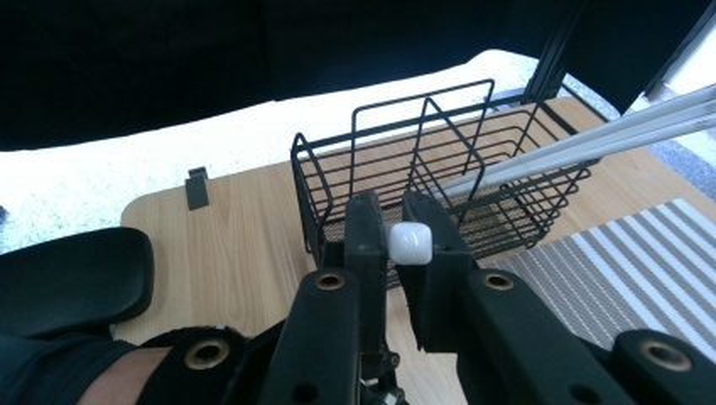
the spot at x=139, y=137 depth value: 139.4 centimeters
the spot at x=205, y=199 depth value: 38.7 centimeters
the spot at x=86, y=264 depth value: 31.4 centimeters
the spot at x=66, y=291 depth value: 29.8 centimeters
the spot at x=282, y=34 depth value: 104.4 centimeters
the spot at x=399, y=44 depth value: 121.5 centimeters
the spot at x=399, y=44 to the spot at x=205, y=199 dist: 102.3 centimeters
